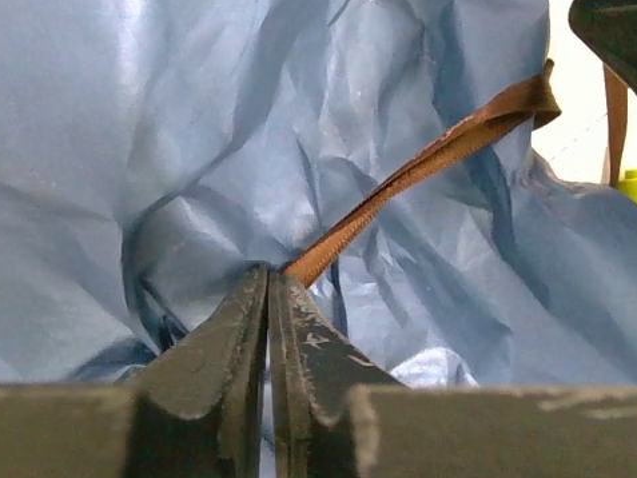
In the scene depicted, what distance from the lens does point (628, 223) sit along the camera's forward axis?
6.13 inches

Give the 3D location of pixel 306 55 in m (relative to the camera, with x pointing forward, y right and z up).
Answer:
(0.152, -0.003, 0.049)

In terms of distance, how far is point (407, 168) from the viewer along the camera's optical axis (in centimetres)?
16.2

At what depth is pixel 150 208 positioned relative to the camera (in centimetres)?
12.6

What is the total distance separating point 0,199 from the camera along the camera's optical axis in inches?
5.19

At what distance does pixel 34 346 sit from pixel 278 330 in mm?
80

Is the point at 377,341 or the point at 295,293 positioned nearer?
the point at 295,293

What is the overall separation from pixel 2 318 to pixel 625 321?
160 mm

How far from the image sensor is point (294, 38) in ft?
0.472

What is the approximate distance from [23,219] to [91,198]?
3.3 cm

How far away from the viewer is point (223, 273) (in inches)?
5.71

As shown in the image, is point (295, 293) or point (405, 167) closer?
point (295, 293)

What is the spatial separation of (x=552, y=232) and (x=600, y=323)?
0.026 metres

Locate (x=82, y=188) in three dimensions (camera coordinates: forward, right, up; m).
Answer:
(0.115, -0.049, 0.010)

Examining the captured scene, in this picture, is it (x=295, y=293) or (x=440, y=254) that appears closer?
(x=295, y=293)

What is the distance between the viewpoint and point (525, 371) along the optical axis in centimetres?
16.0

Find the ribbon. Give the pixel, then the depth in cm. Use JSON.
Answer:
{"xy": [432, 151], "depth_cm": 16.2}

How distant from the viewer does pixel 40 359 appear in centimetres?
14.8
